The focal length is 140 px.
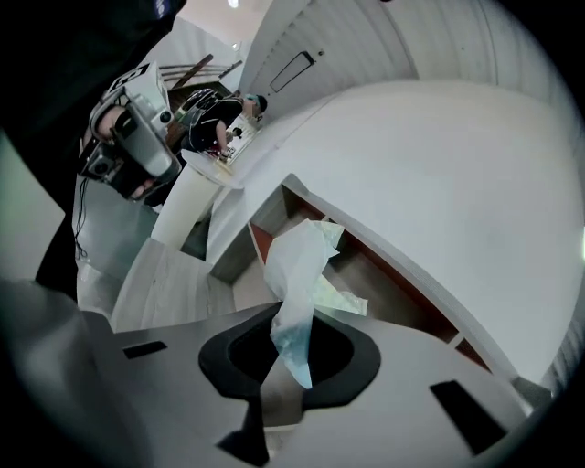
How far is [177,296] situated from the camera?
38.6cm

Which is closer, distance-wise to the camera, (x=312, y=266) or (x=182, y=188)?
(x=312, y=266)

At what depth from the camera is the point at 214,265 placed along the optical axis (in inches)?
23.40

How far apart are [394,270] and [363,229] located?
8.04 inches

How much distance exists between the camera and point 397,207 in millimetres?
341

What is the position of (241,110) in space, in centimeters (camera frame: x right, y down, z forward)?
(-47.7, -114.3, 98.5)

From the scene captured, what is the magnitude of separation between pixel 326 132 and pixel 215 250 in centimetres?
123.5

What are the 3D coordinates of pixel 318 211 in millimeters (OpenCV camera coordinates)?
(69, -58, 367)

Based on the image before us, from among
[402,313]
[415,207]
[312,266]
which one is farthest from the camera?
[415,207]

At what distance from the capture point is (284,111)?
252.9 centimetres

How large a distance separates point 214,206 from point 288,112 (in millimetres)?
2622

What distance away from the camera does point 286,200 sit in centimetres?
57.8

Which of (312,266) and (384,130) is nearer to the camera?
(312,266)

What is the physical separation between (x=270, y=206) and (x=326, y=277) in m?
0.363

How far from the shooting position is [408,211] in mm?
315

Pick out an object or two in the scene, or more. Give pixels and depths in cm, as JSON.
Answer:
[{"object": "pack", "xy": [302, 274], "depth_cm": 9.7}]

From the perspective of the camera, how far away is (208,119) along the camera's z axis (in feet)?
2.988

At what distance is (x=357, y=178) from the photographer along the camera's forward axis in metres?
0.487
